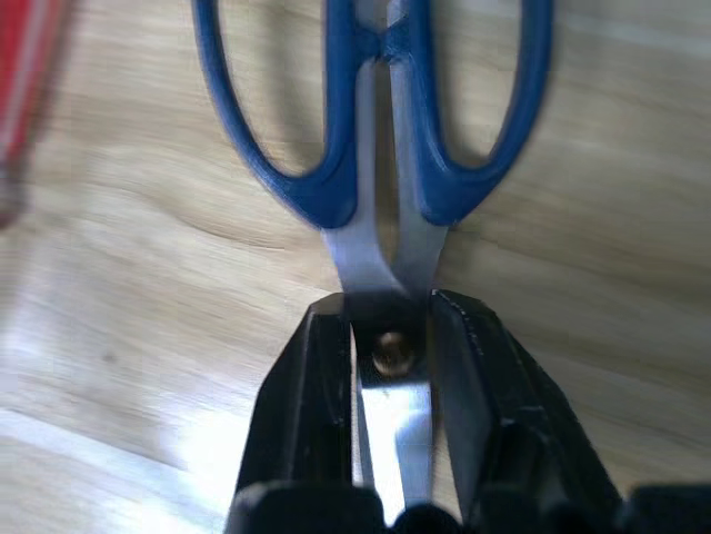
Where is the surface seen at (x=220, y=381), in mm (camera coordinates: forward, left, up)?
(125, 39, -32)

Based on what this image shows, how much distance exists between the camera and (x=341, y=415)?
0.066 meters

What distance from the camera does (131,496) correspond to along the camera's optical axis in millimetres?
130

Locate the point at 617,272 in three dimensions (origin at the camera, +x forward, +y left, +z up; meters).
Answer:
(0.107, -0.065, -0.001)

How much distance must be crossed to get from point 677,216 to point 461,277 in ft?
0.177

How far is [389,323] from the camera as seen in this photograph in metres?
0.099

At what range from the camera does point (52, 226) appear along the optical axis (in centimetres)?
13.4

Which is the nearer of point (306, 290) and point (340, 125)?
point (340, 125)

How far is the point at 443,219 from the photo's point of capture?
0.098 m

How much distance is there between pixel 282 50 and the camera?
4.69 inches

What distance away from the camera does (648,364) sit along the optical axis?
10.6 cm

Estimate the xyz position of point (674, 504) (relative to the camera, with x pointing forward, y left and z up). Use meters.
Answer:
(0.053, -0.039, -0.029)

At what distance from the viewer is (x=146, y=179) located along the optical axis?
128 mm

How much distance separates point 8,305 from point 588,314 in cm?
17.0

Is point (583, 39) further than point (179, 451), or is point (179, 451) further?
point (179, 451)

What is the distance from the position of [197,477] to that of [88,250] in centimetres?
7.5

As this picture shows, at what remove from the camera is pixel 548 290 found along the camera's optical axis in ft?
0.359

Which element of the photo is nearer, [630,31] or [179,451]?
[630,31]

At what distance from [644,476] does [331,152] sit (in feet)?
0.359

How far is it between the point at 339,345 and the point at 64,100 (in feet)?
0.398

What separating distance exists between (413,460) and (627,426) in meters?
0.054
